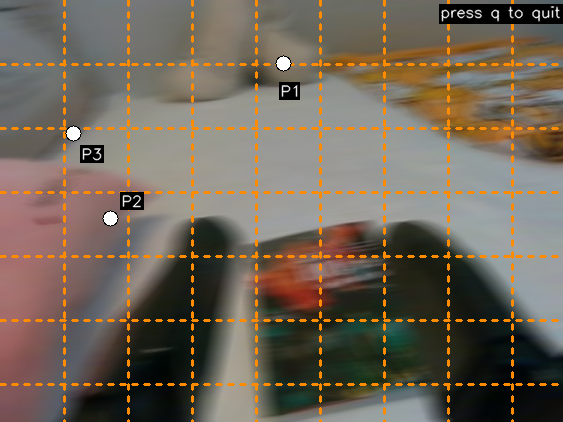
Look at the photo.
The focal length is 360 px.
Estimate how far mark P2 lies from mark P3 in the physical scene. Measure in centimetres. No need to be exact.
~62 centimetres
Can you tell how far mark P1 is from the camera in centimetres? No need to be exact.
~102 centimetres
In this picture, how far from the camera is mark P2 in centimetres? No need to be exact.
~38 centimetres
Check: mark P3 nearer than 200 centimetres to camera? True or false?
True
